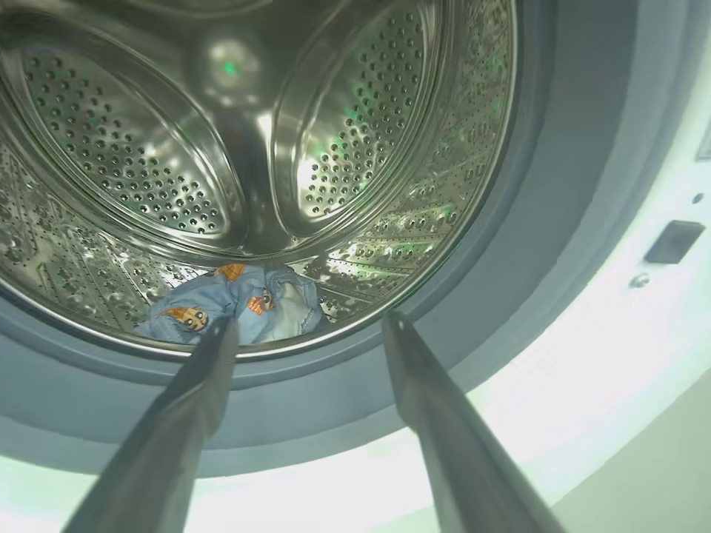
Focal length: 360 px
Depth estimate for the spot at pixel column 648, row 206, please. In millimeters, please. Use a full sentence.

In this image, the depth of the spot at pixel column 648, row 206 is roughly 151 millimeters.

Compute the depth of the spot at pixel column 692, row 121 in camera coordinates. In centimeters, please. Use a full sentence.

From the viewpoint of this photo, the spot at pixel column 692, row 121 is 12.9 centimeters away.

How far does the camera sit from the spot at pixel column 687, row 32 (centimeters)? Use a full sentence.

From where the picture was taken, the spot at pixel column 687, row 32 is about 10.3 centimeters away.

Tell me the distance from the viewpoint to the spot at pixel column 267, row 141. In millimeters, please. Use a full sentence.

In camera coordinates, the spot at pixel column 267, row 141 has a depth of 400 millimeters.

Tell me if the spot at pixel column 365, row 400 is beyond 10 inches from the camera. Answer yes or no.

No

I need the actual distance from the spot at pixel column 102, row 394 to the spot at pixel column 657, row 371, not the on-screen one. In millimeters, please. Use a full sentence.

Going straight from the spot at pixel column 102, row 394 to the spot at pixel column 657, row 371 covers 311 millimeters.

